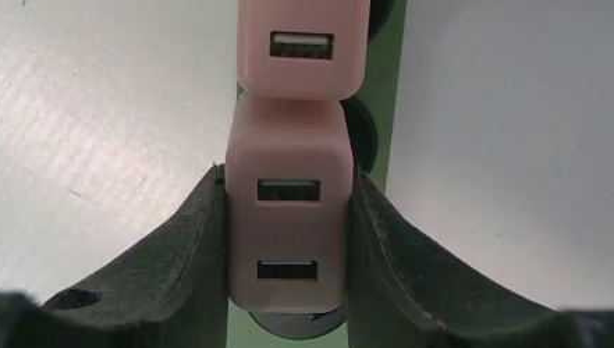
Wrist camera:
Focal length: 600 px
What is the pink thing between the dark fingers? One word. Charger
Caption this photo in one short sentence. A gripper closes around one of two pink USB chargers on a green strip.
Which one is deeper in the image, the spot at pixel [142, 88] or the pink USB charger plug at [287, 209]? The spot at pixel [142, 88].
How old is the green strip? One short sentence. I can't tell its age from the photo.
